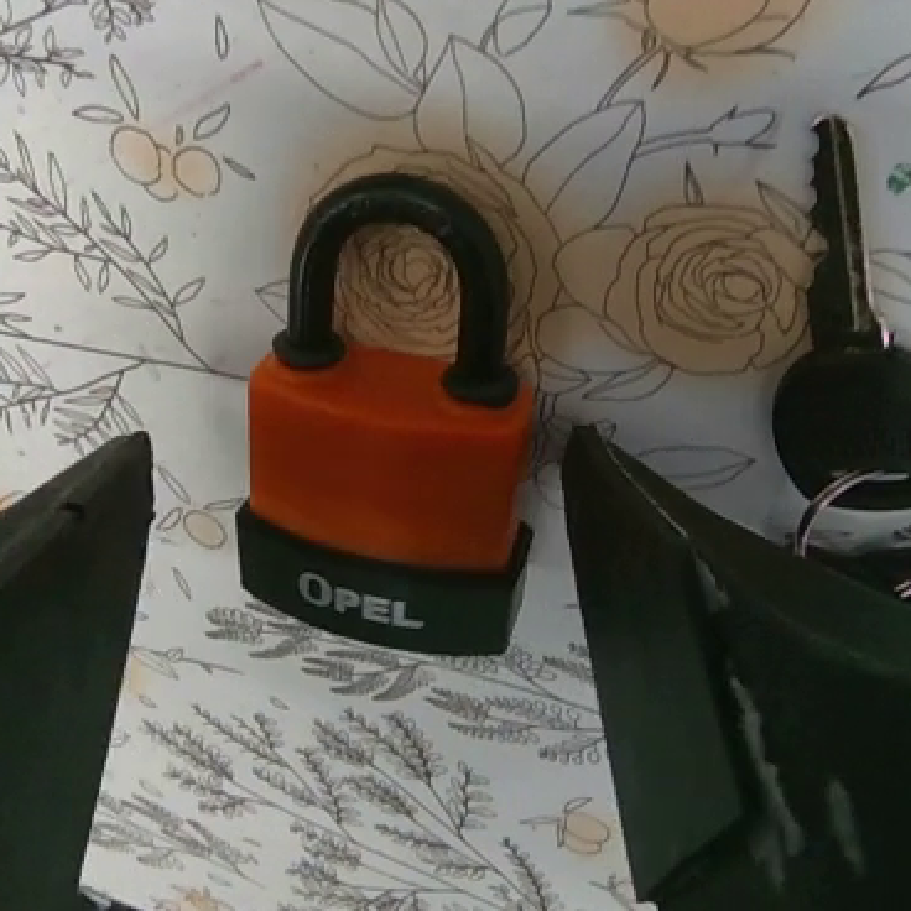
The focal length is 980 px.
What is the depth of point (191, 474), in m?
0.184
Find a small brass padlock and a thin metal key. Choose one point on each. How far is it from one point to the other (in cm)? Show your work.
Small brass padlock: at (382, 533), depth ≈ 14.4 cm
Thin metal key: at (860, 407), depth ≈ 12.7 cm
Difference across the image ≈ 6.5 cm
Depth difference = 14.4 − 12.7 = 1.7 cm
Total distance = √(difference across the image² + depth difference²) = √(6.5² + 1.7²) = 6.7 cm
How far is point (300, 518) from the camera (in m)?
0.149
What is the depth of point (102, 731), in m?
0.120
